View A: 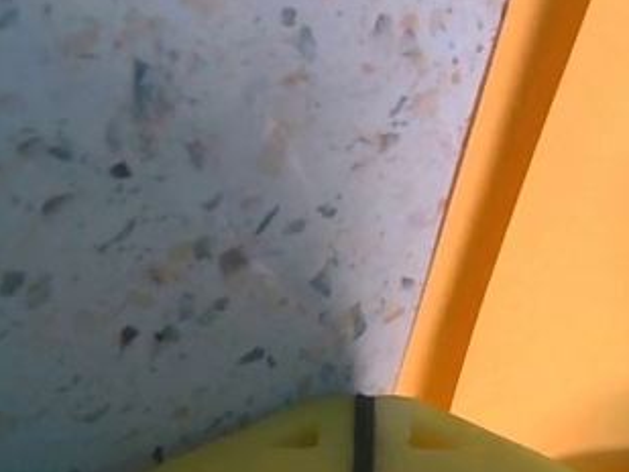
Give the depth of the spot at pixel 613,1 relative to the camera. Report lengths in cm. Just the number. 9.8
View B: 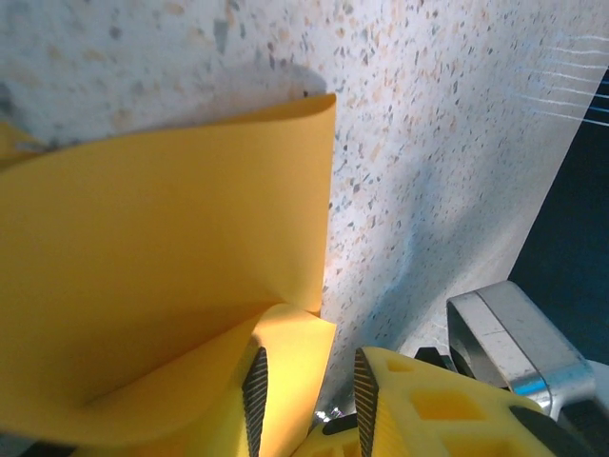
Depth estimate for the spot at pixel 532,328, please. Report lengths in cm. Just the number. 11.5
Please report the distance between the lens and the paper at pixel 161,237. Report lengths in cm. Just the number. 6.1
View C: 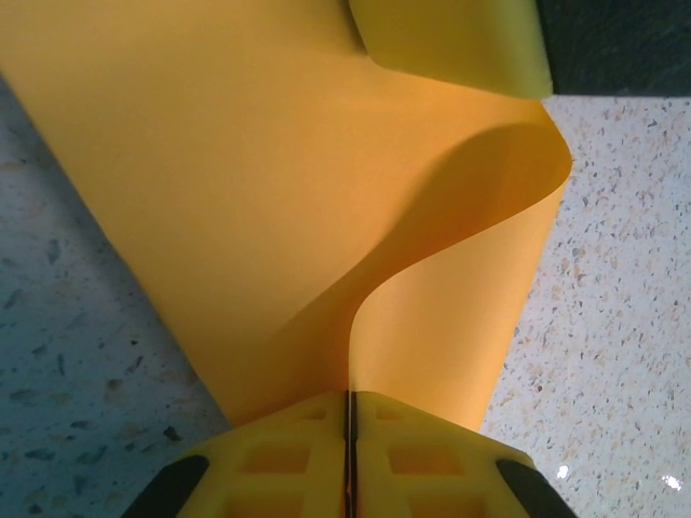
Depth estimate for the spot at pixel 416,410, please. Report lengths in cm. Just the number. 7.9
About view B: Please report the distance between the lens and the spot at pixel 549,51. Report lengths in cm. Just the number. 21.0
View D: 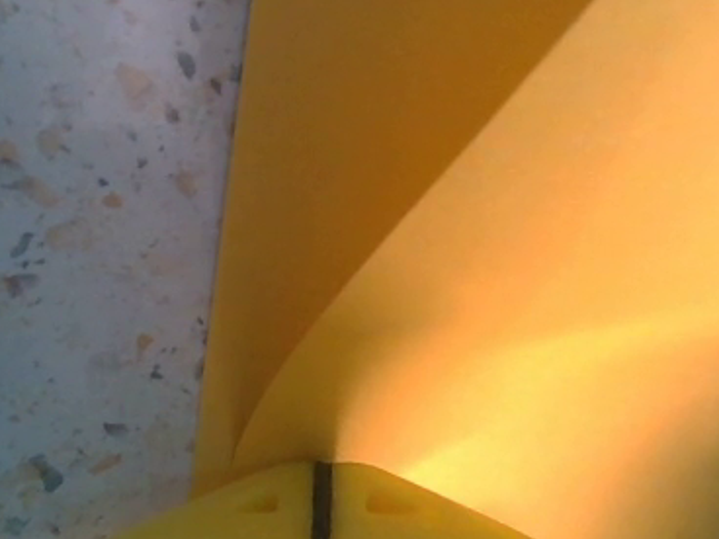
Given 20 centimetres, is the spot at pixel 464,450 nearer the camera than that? Yes
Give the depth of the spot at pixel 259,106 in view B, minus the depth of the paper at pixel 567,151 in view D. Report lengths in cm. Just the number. -2.6
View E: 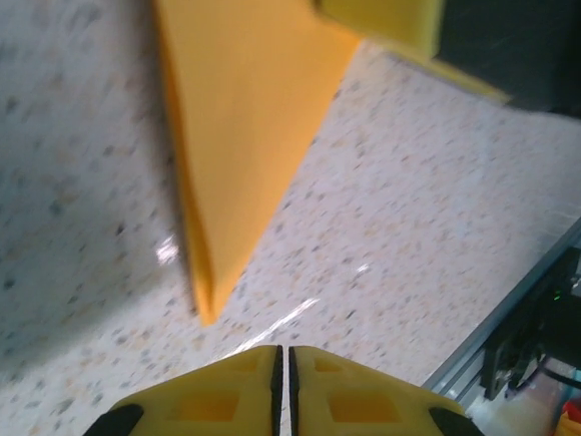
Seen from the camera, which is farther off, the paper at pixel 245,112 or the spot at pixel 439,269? spot at pixel 439,269
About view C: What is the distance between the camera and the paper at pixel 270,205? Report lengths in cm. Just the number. 7.8
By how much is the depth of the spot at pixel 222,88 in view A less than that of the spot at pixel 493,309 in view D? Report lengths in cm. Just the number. 2.9
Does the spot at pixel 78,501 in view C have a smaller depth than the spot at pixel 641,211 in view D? Yes
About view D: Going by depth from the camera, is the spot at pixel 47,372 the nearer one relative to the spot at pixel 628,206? Yes
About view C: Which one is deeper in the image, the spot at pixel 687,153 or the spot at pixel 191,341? spot at pixel 687,153
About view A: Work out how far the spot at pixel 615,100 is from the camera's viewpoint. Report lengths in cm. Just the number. 10.6
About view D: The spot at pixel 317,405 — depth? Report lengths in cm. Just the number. 9.0
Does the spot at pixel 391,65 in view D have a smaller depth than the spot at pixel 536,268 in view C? Yes
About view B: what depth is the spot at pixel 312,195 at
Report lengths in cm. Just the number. 8.7
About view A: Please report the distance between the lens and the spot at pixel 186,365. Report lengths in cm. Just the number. 7.8
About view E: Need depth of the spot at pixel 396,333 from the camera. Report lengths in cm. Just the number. 21.2
